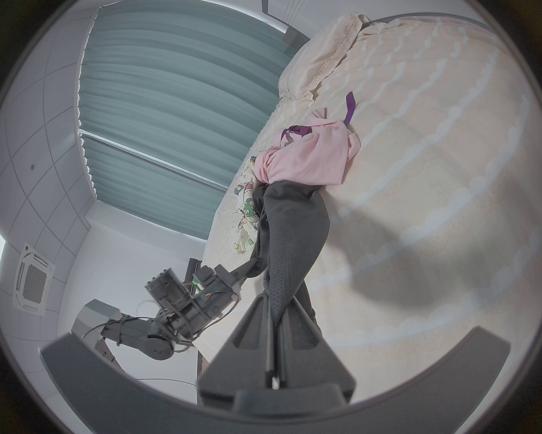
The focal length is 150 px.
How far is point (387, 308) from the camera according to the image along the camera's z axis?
0.102 metres

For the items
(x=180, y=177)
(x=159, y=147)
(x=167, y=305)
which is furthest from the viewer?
(x=180, y=177)

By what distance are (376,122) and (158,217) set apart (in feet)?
10.417

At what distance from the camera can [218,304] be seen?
221mm

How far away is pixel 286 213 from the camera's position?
16.0cm

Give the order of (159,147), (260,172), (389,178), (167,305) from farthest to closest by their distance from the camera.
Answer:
(159,147) → (260,172) → (167,305) → (389,178)

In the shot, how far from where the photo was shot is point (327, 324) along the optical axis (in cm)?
15.0

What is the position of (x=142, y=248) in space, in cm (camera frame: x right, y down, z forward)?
(-253.7, 61.8, 229.0)

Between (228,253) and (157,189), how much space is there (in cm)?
207.0

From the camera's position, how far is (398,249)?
0.115 meters

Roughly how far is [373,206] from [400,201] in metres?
0.033

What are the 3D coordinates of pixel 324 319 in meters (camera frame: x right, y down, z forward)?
(0.069, 0.129, 0.157)

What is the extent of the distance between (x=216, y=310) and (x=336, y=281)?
0.198m

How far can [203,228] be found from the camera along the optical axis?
8.856 ft

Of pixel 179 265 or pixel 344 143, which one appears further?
pixel 179 265

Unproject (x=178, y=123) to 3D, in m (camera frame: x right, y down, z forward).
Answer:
(-0.977, -0.990, 1.232)

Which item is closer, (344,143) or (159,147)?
(344,143)

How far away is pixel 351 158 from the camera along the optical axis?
20.6 cm

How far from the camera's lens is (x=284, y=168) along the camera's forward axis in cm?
25.3

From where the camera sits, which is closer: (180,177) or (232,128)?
(232,128)

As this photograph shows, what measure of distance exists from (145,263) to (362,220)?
11.219 feet

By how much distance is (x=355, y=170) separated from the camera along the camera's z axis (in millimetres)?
195

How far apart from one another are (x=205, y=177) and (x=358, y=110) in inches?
75.17
